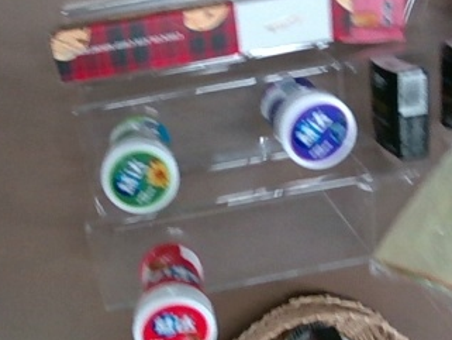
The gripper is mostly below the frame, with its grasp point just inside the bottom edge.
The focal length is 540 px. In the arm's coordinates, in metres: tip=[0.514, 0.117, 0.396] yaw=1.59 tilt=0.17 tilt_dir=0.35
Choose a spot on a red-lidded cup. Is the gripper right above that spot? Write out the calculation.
Red-lidded cup: at (175, 318)
Going straight down, the gripper lands at: (157, 86)
Offset right in the picture ~ 0.007 m
Offset up in the picture ~ -0.116 m
Picture right, in the arm's axes = (cos(yaw), sin(yaw)) = (cos(1.59), sin(1.59)) = (-0.019, 1.000)
Picture up, in the arm's axes = (-sin(yaw), cos(yaw)) = (-1.000, -0.019)
Move = offset right * picture right + offset up * picture up = 0.007 * (-0.019, 1.000) + (-0.116) * (-1.000, -0.019) = (0.116, 0.009) m
Goal = tip + move = (0.514, 0.117) + (0.116, 0.009) = (0.630, 0.126) m
Distance to move = sqrt(0.116**2 + 0.009**2) = 0.116 m
Lined up (within 0.02 m)? 0.116 >= 0.02, so no
